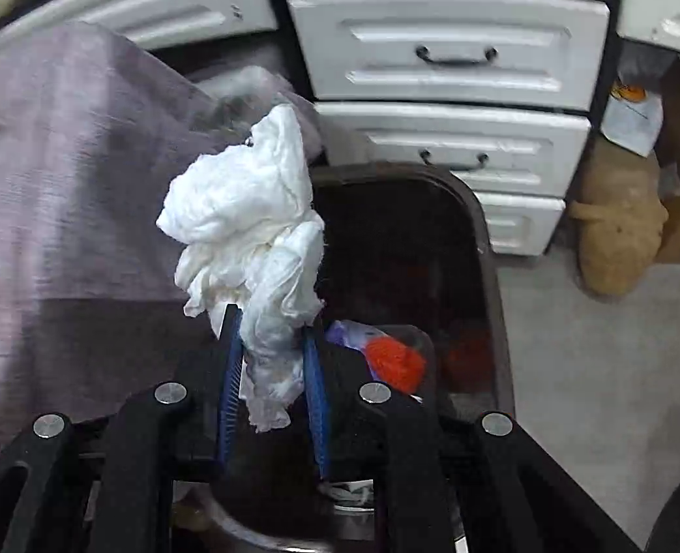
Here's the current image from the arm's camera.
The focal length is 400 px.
the dark bin near 474,216 depth estimate (inches) ... 11.6
far object the white paper wad near 252,214 vs the spot at pixel 23,95 ... spot at pixel 23,95
the spot at pixel 66,25 depth estimate (inches) ... 11.8
depth at the spot at pixel 3,5 (inches) ... 16.8
the spot at pixel 254,349 or the spot at pixel 401,402 farther away ... spot at pixel 254,349
the dark bin near 474,216–the white paper wad near 252,214 distance (inches) ... 9.2
the spot at pixel 300,49 distance from viewpoint (inches) ... 19.7
the spot at pixel 23,95 / the spot at pixel 66,25 distance (inches) ... 6.4
